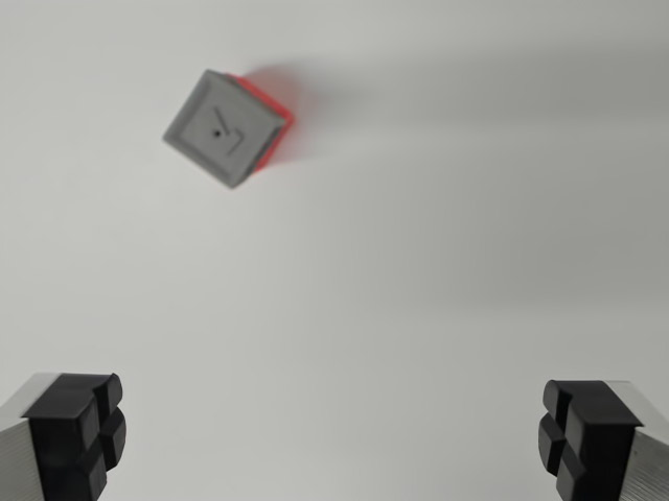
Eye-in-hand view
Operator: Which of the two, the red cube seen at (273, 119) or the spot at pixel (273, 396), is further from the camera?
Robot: spot at pixel (273, 396)
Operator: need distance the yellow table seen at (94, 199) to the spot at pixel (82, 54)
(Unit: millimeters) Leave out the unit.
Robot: not in frame
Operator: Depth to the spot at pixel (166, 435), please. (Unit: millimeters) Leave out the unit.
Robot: 519
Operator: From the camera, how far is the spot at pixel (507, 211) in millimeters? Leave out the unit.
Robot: 457
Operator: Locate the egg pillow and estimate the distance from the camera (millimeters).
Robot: no egg pillow in view
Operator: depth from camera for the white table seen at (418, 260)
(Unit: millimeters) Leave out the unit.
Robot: 470
